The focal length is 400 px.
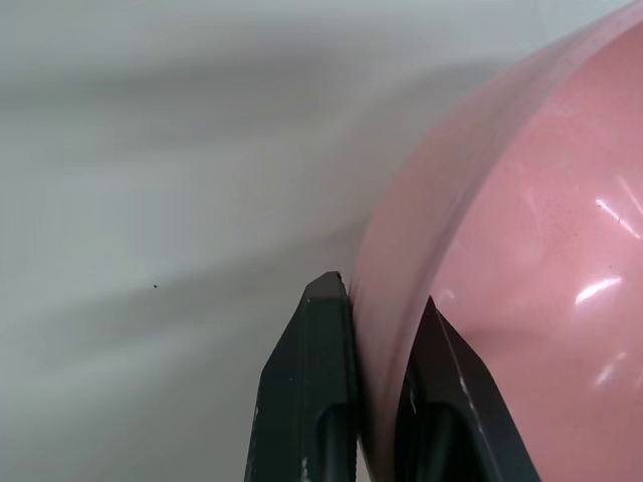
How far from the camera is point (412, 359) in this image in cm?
6.4

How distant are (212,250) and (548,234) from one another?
0.11m

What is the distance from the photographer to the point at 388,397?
62 millimetres

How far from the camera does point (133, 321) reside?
0.10 meters

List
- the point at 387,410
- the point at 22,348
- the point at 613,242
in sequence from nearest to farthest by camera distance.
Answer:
the point at 387,410
the point at 22,348
the point at 613,242

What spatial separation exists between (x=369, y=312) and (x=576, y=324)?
0.388ft

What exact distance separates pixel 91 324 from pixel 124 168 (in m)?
0.04

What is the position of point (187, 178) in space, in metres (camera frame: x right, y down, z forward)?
(-0.037, -0.018, 0.112)

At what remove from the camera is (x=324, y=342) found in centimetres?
6.5

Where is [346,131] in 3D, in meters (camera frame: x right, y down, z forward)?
(0.010, -0.037, 0.132)

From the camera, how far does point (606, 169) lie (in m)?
0.13

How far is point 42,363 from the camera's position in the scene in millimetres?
96

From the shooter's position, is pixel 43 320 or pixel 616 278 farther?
pixel 616 278

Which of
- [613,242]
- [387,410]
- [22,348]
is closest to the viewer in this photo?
[387,410]

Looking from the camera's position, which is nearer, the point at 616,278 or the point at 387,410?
the point at 387,410

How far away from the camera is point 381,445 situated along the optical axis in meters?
0.06

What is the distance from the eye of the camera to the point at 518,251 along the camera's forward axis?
13.1 cm

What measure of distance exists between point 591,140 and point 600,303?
63 mm

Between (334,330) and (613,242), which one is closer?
(334,330)

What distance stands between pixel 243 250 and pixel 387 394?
2.66 inches

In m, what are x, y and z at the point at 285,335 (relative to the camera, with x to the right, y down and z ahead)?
(-0.005, 0.016, 0.068)

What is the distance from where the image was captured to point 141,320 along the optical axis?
106 mm

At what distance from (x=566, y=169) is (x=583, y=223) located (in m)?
0.02
